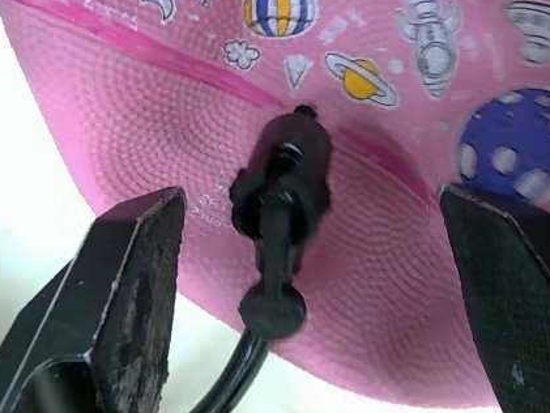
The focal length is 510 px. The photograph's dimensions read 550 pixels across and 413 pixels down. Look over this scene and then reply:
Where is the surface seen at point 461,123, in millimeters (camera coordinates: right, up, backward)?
(38, 17, -103)

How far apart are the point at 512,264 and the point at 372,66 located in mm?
57

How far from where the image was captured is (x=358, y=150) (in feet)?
0.389

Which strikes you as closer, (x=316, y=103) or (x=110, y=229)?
(x=110, y=229)

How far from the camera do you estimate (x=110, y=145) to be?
125mm

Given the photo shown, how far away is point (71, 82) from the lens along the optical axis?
0.119 m

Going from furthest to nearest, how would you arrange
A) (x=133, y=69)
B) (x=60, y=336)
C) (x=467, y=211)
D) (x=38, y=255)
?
(x=38, y=255) > (x=133, y=69) > (x=467, y=211) > (x=60, y=336)

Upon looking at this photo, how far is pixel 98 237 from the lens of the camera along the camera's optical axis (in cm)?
7.4

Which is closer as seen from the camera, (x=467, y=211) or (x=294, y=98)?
(x=467, y=211)

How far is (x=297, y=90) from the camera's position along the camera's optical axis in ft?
0.409

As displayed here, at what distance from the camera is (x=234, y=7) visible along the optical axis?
125 mm

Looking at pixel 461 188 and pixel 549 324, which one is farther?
pixel 461 188

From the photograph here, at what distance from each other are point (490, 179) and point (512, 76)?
1.9 centimetres

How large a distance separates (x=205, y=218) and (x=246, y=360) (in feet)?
0.118

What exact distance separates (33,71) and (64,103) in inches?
0.41

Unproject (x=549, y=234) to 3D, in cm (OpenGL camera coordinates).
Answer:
(3.9, -0.4, -7.5)

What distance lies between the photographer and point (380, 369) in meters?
0.111

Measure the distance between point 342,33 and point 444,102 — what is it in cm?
2.9

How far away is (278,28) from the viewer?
0.123 m

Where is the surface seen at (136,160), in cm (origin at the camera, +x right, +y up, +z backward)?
(-3.4, 1.2, -12.6)

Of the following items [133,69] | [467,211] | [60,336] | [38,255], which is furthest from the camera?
[38,255]

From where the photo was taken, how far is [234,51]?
0.126 m

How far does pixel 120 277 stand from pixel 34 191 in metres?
0.158
